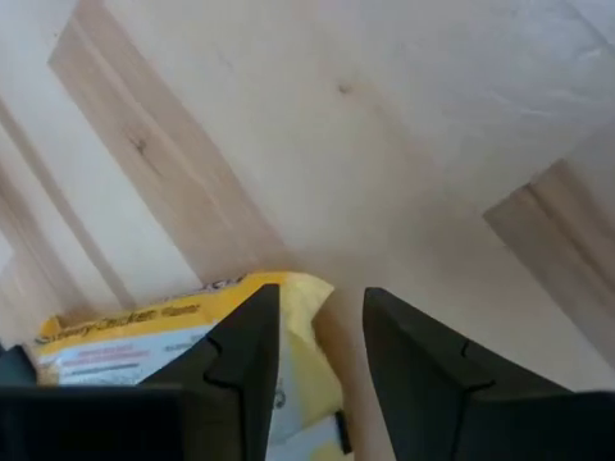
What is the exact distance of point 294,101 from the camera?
0.128 metres

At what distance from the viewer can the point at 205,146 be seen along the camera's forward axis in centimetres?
14.4

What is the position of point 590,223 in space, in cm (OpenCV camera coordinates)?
(6.8, -0.2, 10.4)

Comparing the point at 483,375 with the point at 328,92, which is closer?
the point at 483,375

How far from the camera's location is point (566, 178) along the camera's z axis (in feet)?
0.343

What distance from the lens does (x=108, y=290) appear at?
0.580 feet

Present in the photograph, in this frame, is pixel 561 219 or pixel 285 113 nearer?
pixel 561 219

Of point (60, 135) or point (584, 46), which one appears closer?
point (584, 46)

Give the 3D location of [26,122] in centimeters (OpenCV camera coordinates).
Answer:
(-12.6, -4.9, 17.9)

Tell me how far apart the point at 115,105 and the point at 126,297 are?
0.079 metres

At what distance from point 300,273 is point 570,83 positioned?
0.279 feet

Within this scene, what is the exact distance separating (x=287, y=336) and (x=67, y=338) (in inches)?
3.71

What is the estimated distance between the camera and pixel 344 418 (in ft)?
0.448

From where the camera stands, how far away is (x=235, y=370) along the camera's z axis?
62mm

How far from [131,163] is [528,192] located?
135 millimetres

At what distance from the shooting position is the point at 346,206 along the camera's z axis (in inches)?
5.03

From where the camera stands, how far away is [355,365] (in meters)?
0.136

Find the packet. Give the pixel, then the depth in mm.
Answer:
(131, 346), 138 mm
